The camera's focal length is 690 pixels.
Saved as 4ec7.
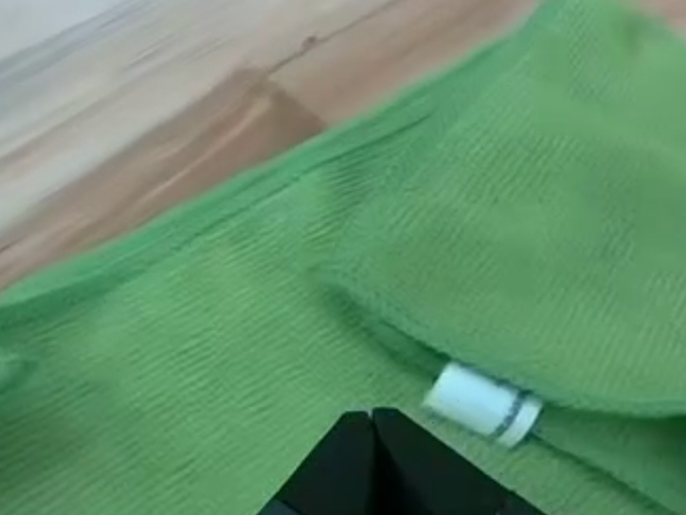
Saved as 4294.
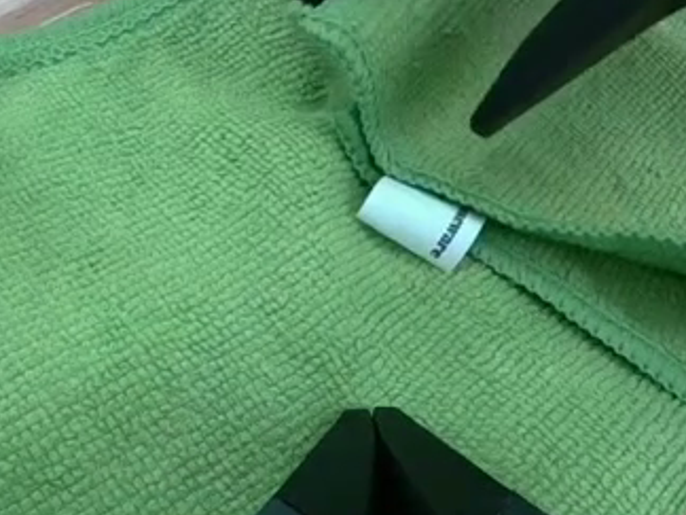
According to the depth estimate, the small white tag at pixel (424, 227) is 12.6 cm from the camera.
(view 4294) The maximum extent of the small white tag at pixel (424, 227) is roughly 2.2 cm.
